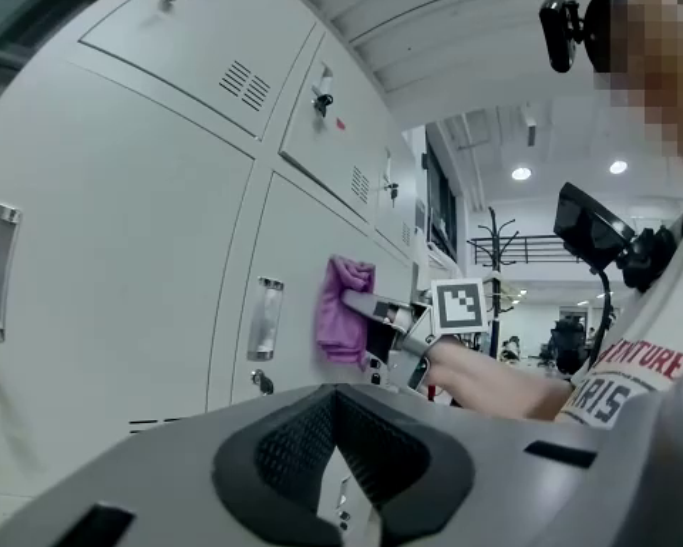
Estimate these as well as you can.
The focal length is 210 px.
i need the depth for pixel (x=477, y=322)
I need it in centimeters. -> 22.3 centimeters
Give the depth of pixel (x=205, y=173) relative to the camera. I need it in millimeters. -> 202 millimeters
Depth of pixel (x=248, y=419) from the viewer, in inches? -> 2.7 inches
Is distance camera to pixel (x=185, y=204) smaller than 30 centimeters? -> Yes
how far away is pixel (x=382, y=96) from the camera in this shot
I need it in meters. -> 1.403 meters
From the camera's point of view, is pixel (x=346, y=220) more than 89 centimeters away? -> No
